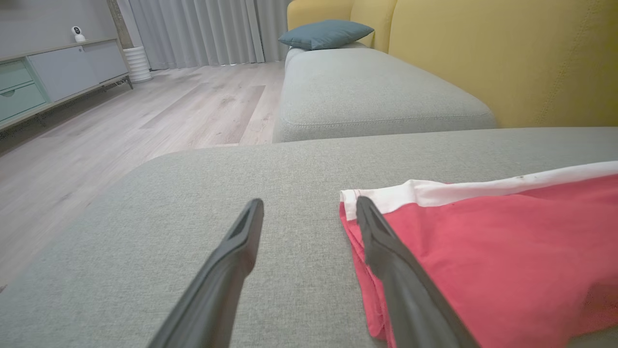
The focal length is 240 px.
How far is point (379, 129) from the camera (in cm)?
55.4
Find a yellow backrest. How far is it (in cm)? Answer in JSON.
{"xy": [507, 58], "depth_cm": 56.8}
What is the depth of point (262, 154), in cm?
36.7
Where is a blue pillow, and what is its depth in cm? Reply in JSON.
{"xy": [323, 34], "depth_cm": 144.5}
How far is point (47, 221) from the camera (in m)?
0.829
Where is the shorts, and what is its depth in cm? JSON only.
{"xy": [483, 252], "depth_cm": 16.0}
